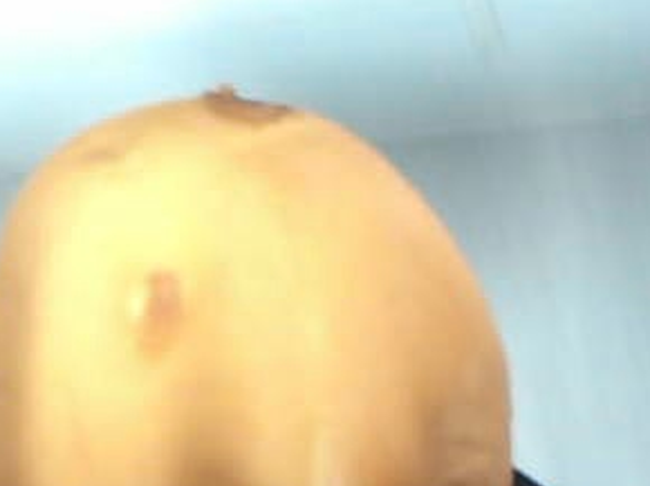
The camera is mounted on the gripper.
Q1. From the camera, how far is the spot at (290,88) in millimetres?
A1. Approx. 246 mm

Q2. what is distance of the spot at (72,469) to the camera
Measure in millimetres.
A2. Approx. 85 mm

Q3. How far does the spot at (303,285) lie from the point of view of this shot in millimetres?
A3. Approx. 89 mm

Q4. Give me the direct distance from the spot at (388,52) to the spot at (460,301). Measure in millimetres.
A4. Approx. 150 mm

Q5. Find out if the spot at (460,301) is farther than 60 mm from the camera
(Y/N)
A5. Y

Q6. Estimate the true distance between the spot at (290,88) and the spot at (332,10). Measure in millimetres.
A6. Approx. 21 mm

